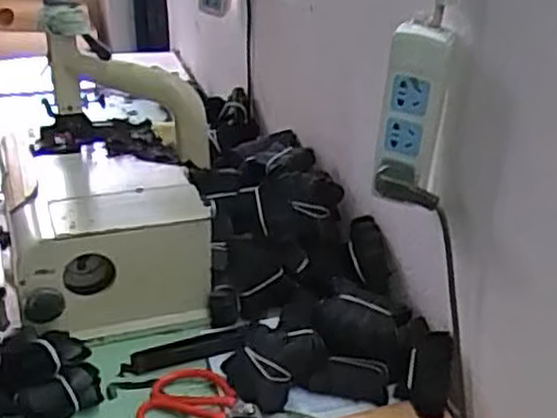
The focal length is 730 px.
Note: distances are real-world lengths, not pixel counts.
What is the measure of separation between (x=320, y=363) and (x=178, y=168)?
32.5 cm

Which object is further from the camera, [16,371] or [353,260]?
[353,260]

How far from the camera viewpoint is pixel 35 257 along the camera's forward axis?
78.5 centimetres

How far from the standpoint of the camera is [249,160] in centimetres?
101.5

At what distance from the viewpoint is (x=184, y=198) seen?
0.88 meters

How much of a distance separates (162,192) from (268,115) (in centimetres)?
43.4

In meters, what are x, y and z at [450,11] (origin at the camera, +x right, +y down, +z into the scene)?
(0.146, -0.168, 0.627)

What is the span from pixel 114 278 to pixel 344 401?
0.30 metres

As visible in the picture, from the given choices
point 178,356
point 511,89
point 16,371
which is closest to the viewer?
point 511,89

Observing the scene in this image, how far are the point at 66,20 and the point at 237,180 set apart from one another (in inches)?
11.26

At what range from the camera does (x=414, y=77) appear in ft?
2.13

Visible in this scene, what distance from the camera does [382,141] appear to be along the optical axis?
0.69 meters

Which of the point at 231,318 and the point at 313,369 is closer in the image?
the point at 313,369

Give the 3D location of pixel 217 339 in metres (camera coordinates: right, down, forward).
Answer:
(-0.070, 0.149, 0.834)

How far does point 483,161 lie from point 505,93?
5.9cm

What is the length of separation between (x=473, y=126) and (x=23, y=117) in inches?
37.70

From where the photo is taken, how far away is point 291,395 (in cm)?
76.2

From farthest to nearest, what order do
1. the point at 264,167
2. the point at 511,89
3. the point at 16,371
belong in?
1. the point at 264,167
2. the point at 16,371
3. the point at 511,89

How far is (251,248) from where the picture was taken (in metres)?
0.90

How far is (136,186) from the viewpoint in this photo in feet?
2.97

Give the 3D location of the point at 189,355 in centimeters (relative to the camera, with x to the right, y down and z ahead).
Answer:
(-10.0, 16.5, 82.0)

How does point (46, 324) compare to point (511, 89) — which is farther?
point (46, 324)

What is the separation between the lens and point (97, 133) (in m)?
1.01
